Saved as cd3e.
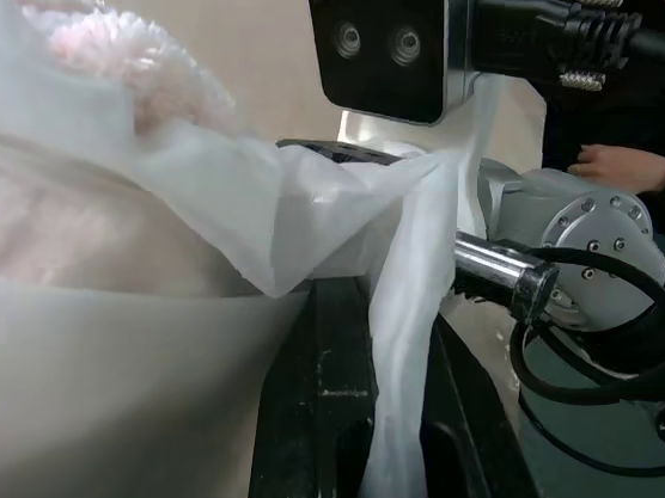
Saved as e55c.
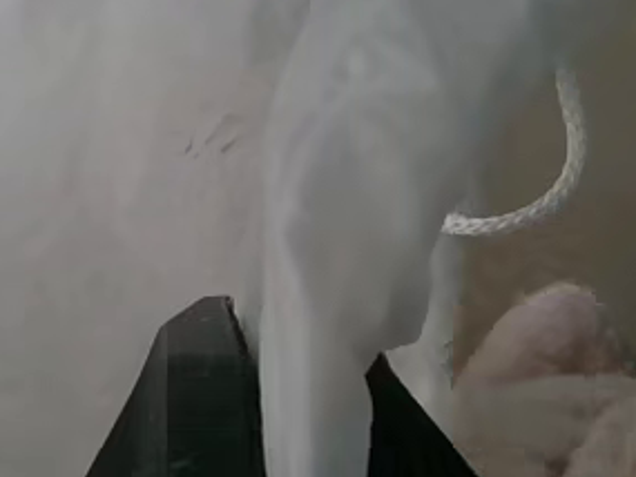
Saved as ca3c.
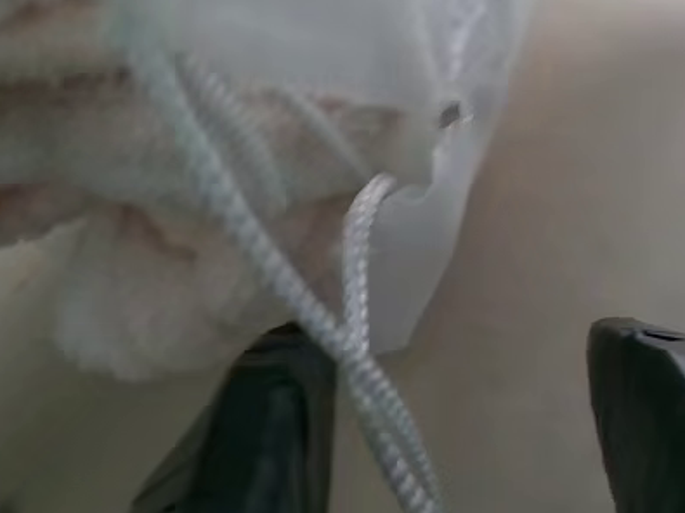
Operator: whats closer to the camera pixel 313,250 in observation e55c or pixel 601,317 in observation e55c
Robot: In the depth comparison of pixel 313,250 in observation e55c and pixel 601,317 in observation e55c, the closer one is pixel 313,250 in observation e55c.
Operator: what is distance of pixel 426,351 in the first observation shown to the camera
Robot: The depth of pixel 426,351 in the first observation shown is 67 millimeters.
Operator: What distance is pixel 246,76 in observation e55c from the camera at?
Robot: The distance from the camera to pixel 246,76 in observation e55c comes out to 123 millimeters.
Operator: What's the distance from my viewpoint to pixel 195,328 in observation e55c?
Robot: The camera depth at pixel 195,328 in observation e55c is 74 millimeters.
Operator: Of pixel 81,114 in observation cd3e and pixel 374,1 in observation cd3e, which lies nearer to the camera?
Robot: Checking pixel 81,114 in observation cd3e against pixel 374,1 in observation cd3e, the one with less depth is pixel 81,114 in observation cd3e.
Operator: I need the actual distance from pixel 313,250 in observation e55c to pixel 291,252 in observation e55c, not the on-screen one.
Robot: Measured in 3D, the distance from pixel 313,250 in observation e55c to pixel 291,252 in observation e55c is 2 millimeters.
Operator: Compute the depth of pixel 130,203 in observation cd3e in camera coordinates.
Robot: The distance between the lens and pixel 130,203 in observation cd3e is 67 millimeters.
